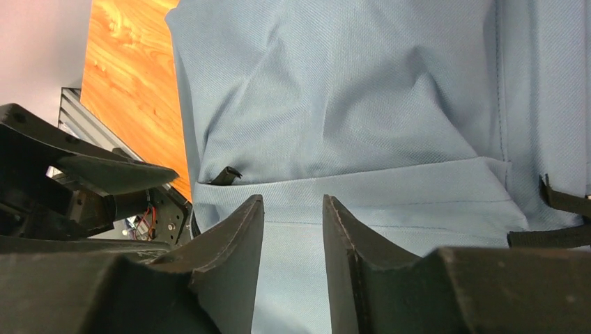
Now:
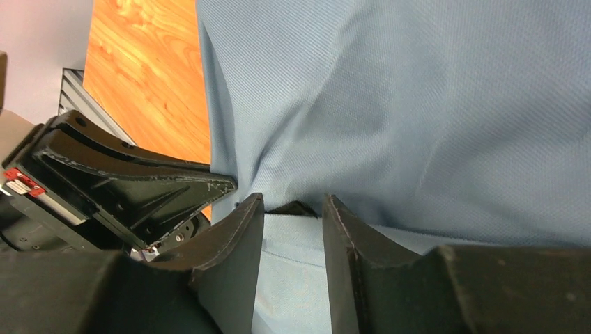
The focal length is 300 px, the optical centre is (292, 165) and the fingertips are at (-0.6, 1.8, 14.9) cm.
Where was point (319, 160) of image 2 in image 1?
[256, 129]
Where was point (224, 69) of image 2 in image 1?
[186, 67]
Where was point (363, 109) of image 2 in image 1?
[284, 84]
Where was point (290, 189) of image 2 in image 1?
[233, 156]
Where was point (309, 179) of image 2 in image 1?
[247, 146]
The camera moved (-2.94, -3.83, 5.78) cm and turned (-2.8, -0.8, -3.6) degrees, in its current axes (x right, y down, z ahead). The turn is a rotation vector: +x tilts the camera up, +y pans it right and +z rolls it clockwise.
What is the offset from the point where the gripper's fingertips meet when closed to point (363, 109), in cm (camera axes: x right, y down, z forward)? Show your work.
Same point in image 1: (284, 84)
Lens distortion: small
With the camera's turn undone = (284, 84) rotated by (2.8, 0.8, 3.6) degrees = (294, 68)
Disparity in x = 294 − 363 = -69 px
Pixels from centre = 294 − 292 = 2 px
Depth = (focal length × move right − pixels from centre × move ahead) / disparity = (300 × (-2.94) − 2 × 5.78) / (-69) = (-882 − 11.56) / (-69) = -893.56 / (-69) = 13.0 cm
Right of the camera = (x − centre x) × depth / focal length = (363 − 292) × 13.0 / 300 = 3.1 cm
Down from the camera = (y − centre y) × depth / focal length = (109 − 165) × 13.0 / 300 = -2.4 cm
From the fingertips = (right, down, depth) − fingertips = (3.1, -2.4, 13.0) − (-0.6, 1.8, 14.9) = (3.7, -4.2, -1.9) cm
Between the fingers? no
